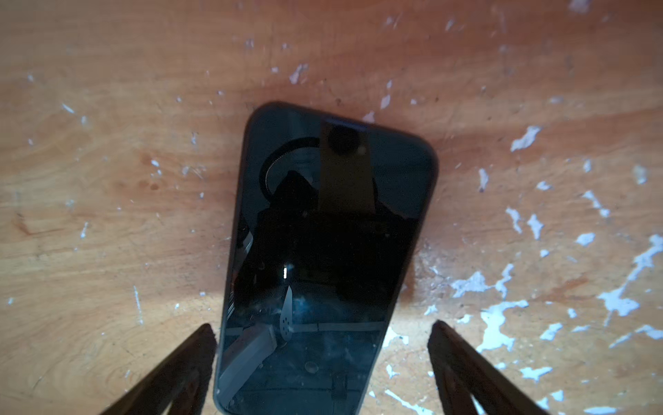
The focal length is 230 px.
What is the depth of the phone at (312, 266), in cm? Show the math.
Actual size ≈ 8.1 cm
Opposite edges: (228, 255), (404, 278)
Apparent size = sqrt((404 - 228)^2 + (278 - 255)^2) = 177 px
Distance = focal length * actual size / apparent size = 230 * 8.1 / 177 = 10.5 cm
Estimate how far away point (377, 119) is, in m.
0.094
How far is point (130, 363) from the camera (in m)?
0.131
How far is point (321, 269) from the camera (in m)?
0.104
